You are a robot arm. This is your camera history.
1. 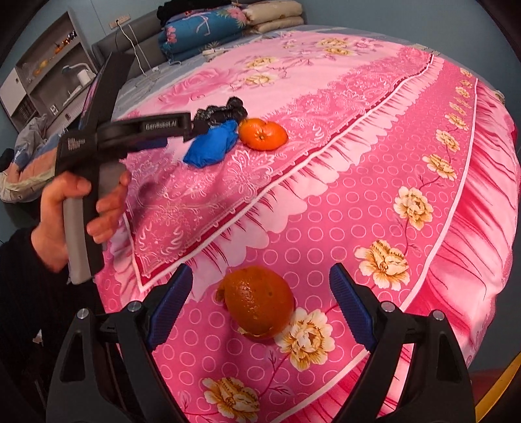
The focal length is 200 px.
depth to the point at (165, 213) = 0.242 metres.
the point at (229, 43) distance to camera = 1.052 metres.
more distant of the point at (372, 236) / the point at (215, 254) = The point at (215, 254).
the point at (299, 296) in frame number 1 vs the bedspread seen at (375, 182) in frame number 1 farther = The bedspread seen at (375, 182) in frame number 1.
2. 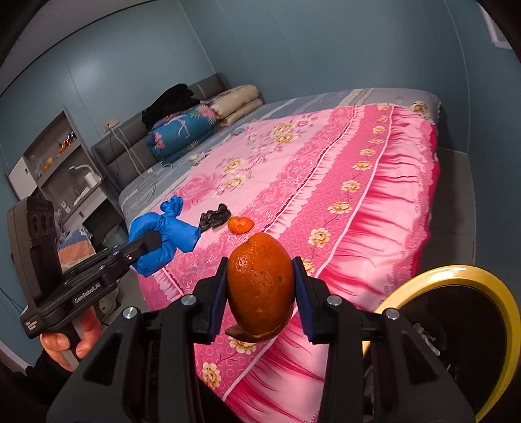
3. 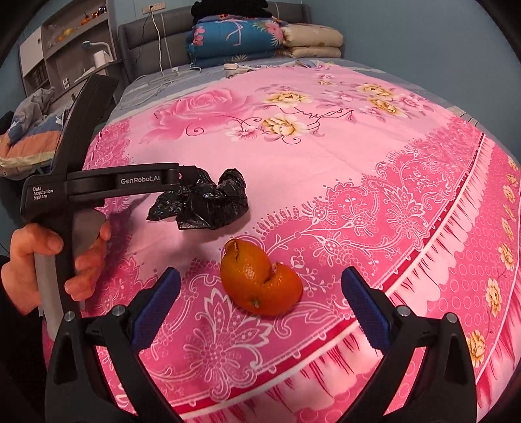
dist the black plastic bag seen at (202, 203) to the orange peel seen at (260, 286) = 0.098 metres.
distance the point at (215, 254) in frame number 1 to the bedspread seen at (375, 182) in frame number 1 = 0.190 metres.
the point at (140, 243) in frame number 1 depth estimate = 0.218 metres.
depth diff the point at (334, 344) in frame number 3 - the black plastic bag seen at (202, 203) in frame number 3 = -0.062 metres.
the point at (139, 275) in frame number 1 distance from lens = 0.190 metres.
